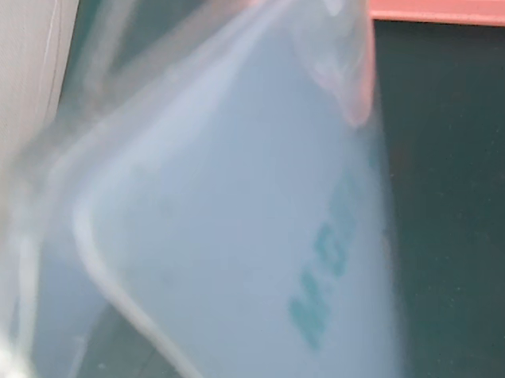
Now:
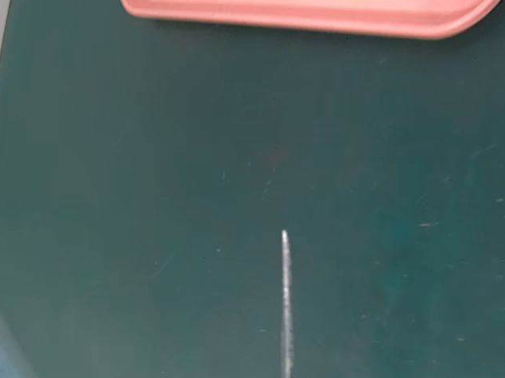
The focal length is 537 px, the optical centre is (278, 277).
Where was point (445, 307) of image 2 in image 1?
out of view
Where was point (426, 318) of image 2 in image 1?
out of view
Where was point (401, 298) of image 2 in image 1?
out of view
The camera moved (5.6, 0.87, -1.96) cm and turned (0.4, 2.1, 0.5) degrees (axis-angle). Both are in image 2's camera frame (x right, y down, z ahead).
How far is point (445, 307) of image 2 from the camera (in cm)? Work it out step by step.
In image 1: out of view, so can't triangulate
Depth ~ 25.8 cm
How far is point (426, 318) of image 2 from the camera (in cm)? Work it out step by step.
In image 1: out of view, so can't triangulate
Depth ~ 26.4 cm
